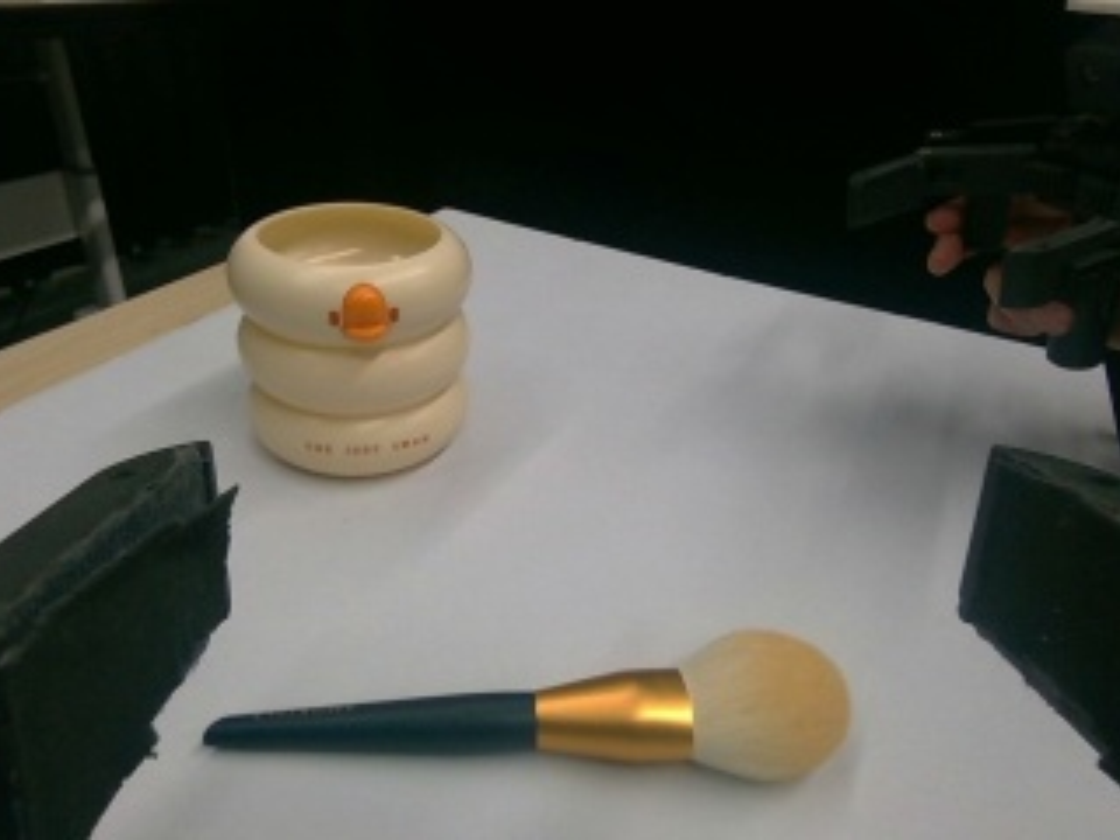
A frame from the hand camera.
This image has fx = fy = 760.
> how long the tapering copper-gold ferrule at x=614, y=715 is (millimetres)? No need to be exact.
46mm
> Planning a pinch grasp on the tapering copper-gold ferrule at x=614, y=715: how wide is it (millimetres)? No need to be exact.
24mm
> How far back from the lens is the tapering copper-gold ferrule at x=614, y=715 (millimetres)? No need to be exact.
228mm
